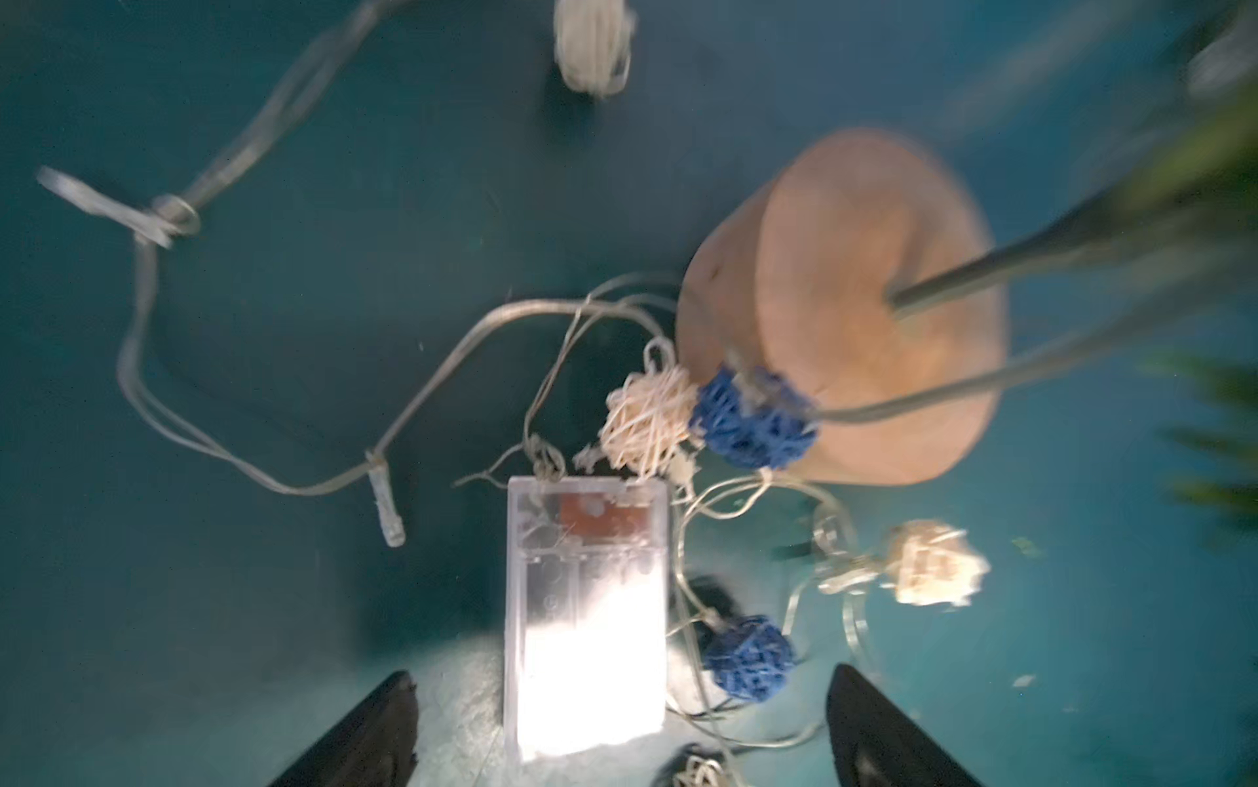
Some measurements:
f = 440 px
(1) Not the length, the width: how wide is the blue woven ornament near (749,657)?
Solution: approx. 28 mm
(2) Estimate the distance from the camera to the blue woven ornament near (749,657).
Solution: approx. 151 mm
